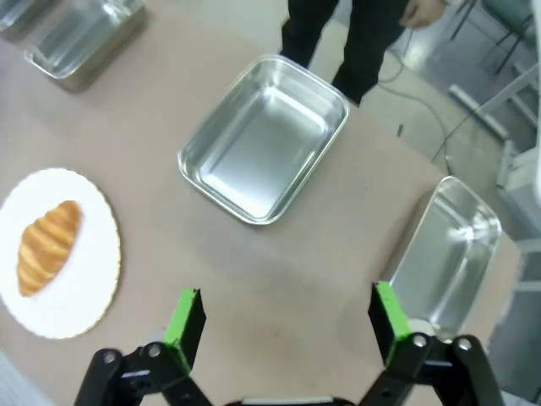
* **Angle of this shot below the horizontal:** 78 degrees
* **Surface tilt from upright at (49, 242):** 70 degrees
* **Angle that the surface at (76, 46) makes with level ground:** 3 degrees
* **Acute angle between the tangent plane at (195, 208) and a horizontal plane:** 0 degrees
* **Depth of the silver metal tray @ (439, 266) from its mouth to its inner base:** 5.3cm
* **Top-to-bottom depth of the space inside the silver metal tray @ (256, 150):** 5.3cm
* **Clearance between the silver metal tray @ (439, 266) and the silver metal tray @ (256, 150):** 12.9cm
